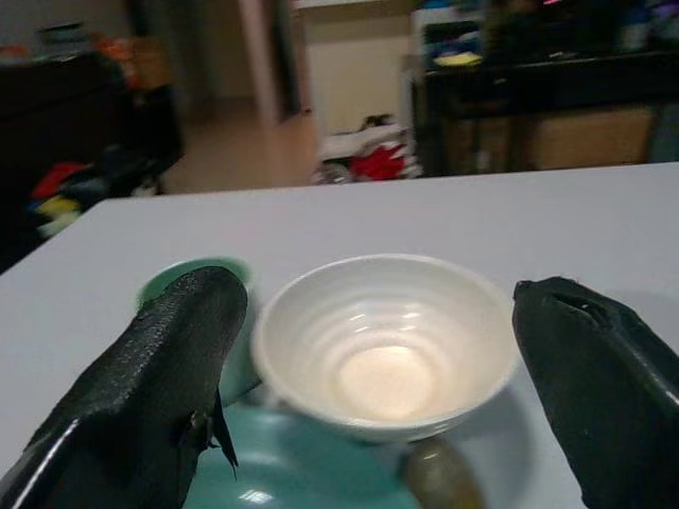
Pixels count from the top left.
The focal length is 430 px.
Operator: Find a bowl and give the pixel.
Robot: <386, 349>
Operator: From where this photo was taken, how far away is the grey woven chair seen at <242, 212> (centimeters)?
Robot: I can't spot any grey woven chair.
